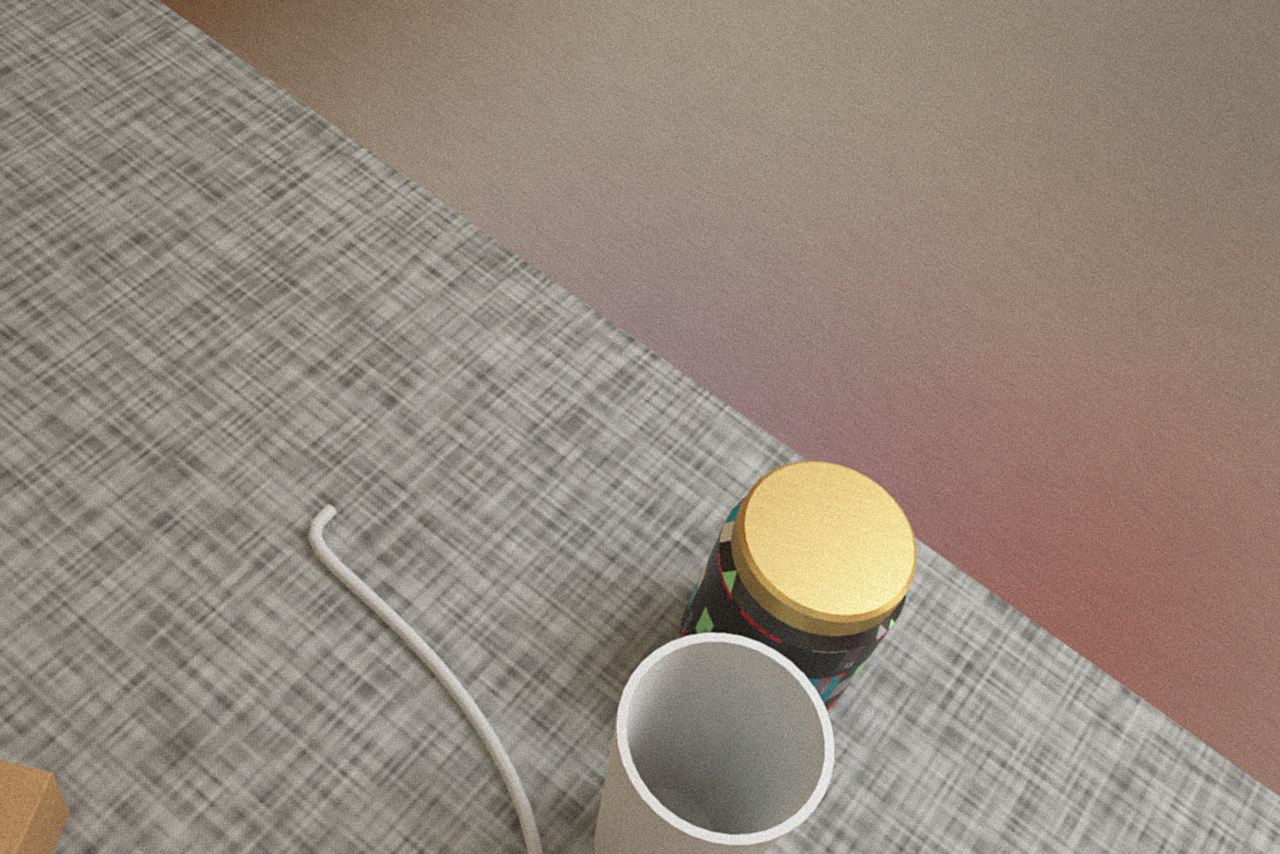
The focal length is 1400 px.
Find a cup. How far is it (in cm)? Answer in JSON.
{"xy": [713, 751], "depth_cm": 51.6}
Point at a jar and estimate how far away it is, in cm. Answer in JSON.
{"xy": [809, 571], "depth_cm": 50.2}
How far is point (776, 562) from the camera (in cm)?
50.2
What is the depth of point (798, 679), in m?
0.46
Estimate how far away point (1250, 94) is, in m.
2.35
